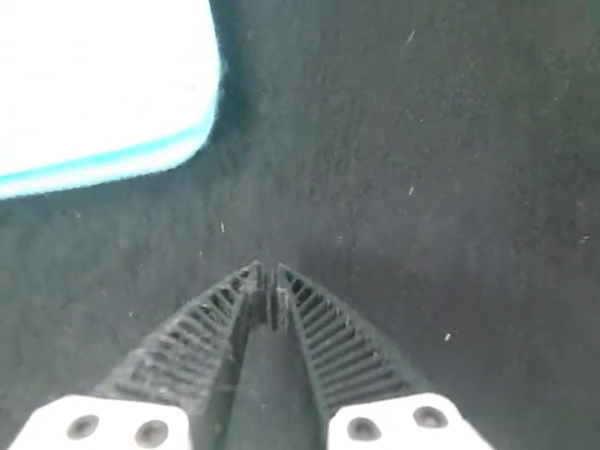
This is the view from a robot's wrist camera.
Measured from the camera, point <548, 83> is 15 cm away.
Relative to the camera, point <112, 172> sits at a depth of 15 cm.
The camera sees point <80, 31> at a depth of 15 cm.
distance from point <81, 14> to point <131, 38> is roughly 2 cm
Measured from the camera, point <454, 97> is 15 cm away.
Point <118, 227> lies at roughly 15 cm from the camera.
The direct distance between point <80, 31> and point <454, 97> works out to 14 cm.
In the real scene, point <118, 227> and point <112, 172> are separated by 2 cm, point to point.
